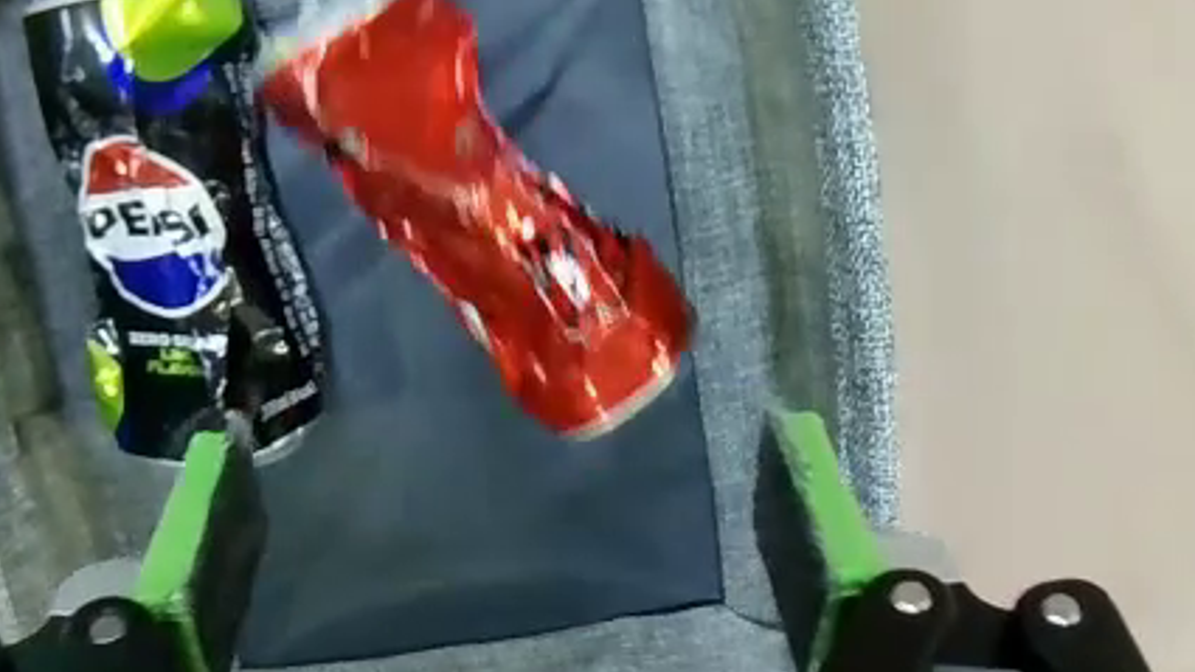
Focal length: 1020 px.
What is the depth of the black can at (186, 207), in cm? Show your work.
Real span ~ 4.8 cm
Edge pixels: (83, 228), (271, 191)
Span in the image = sqrt((271 - 83)**2 + (228 - 191)**2) = 192 px
Depth = focal length * real span / span in the image = 1020 * 4.8 / 192 = 25.5 cm
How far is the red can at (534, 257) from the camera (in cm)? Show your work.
Real span ~ 12.7 cm
Edge pixels: (326, 13), (653, 396)
Span in the image = sqrt((653 - 326)**2 + (396 - 13)**2) = 504 px
Depth = focal length * real span / span in the image = 1020 * 12.7 / 504 = 25.7 cm
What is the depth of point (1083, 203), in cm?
29.8
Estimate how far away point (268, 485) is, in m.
0.296
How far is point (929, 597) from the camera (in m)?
0.094
